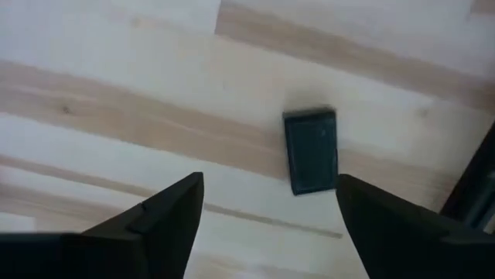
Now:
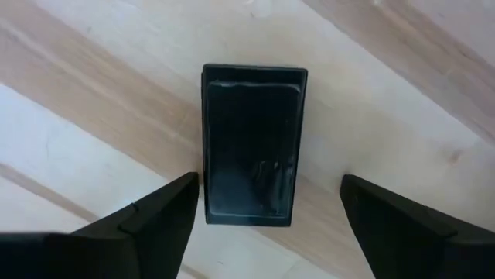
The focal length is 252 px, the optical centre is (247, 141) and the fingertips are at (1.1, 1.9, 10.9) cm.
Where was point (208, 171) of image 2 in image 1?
[293, 170]
